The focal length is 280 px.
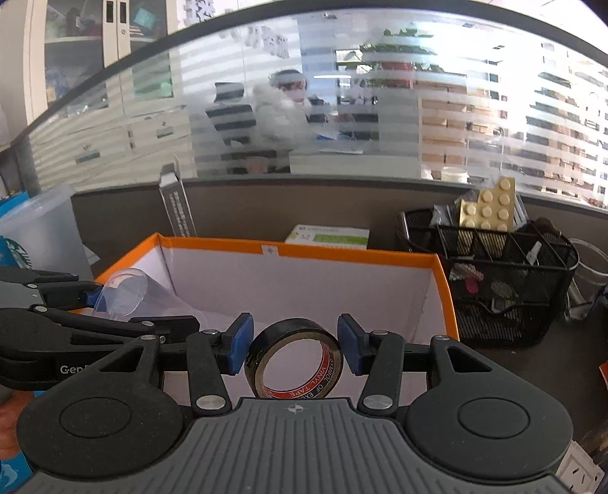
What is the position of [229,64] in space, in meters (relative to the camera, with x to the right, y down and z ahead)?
(-0.075, -0.224, 0.278)

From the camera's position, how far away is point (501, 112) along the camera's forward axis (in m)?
0.21

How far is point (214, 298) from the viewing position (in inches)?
11.82

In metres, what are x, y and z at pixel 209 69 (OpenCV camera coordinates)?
(-0.103, -0.226, 0.287)

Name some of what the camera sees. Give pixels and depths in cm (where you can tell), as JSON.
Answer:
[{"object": "clear container", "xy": [122, 293]}, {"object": "tall open carton", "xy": [177, 205], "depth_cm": 31.9}, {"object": "translucent bin", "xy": [42, 232]}, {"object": "black mesh organizer", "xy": [505, 285]}, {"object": "green-and-white carton", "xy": [329, 236], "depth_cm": 32.1}]

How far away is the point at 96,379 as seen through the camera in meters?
0.06

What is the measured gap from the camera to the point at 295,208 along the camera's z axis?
342 mm

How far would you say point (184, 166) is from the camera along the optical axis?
37.0 cm

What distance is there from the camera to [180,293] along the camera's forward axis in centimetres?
31.8

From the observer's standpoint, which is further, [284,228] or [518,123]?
[284,228]

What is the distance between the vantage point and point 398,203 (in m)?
0.30

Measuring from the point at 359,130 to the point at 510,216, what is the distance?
0.19 meters

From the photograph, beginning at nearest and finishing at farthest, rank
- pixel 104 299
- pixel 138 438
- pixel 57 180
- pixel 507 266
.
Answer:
pixel 138 438, pixel 104 299, pixel 507 266, pixel 57 180

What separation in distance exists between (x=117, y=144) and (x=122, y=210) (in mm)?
119

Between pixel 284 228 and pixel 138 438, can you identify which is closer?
pixel 138 438

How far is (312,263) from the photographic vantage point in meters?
0.24

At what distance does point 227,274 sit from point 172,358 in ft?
0.65

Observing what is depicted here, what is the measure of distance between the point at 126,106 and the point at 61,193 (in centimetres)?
16.7
